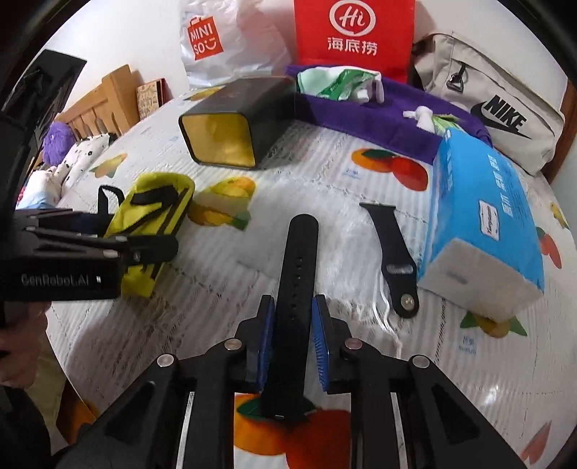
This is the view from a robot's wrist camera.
Is the short strap @ column 395, row 252 nearer than 340 mm to the camera or not?
1) No 2) Yes
2)
What is the distance between the camera and the blue tissue pack @ column 483, row 216?
1) 91 mm 2) 160 mm 3) 29 mm 4) 51 mm
1)
Answer this for the image: the point at column 149, row 149 closer to the camera than the point at column 467, row 199?
1) Yes 2) No
2)
From where this photo was taken, how far away is the long watch strap @ column 297, row 274?
1) 66 mm 2) 135 mm
2)
How far is the long watch strap @ column 297, row 274 located from the short strap @ column 395, row 252?
1) 68 mm 2) 38 mm
1)
